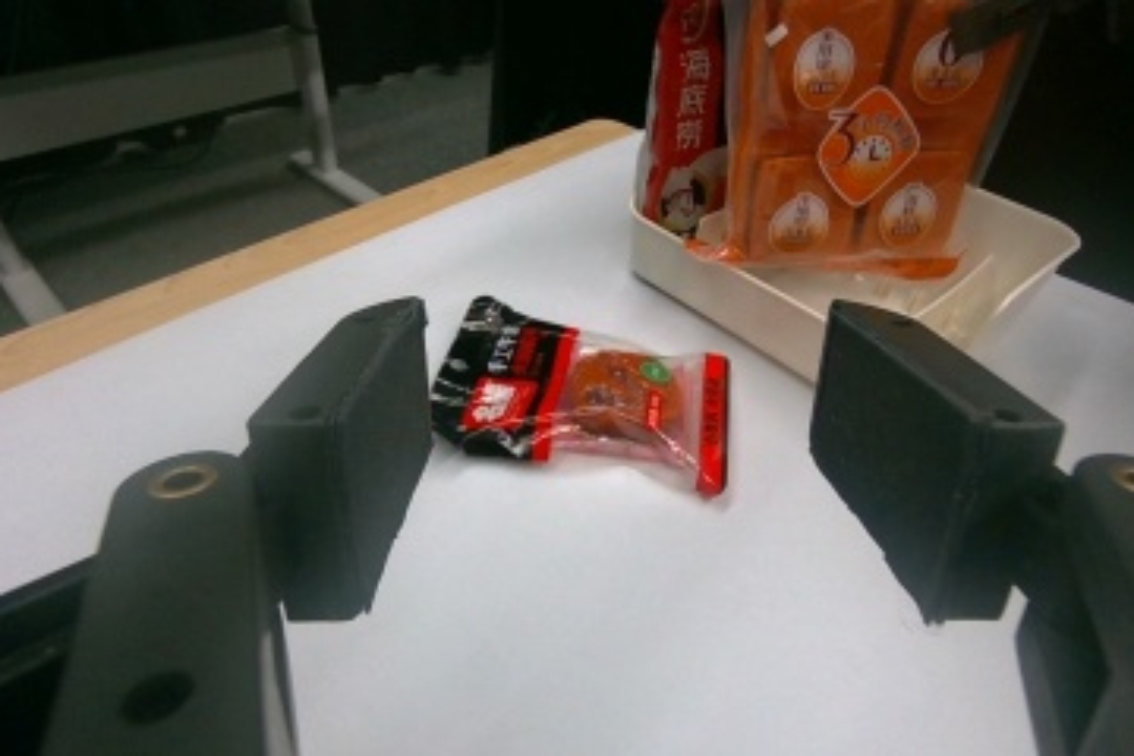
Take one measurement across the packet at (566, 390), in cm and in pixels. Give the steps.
Real size ≈ 15.3 cm
Endpoints: (442, 369), (724, 418)
Size in pixels = √((724 - 442)² + (418 - 369)²) = 286 px
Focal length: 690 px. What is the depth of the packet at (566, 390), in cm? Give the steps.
Distance from the camera = focal length · real size / size in pixels = 690 · 15.3 / 286 = 36.9 cm
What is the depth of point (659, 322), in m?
0.440
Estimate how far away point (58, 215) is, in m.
1.664
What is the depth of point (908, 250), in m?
0.403
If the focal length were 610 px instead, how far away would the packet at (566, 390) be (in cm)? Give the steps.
Distance from the camera = focal length · real size / size in pixels = 610 · 15.3 / 286 = 32.6 cm
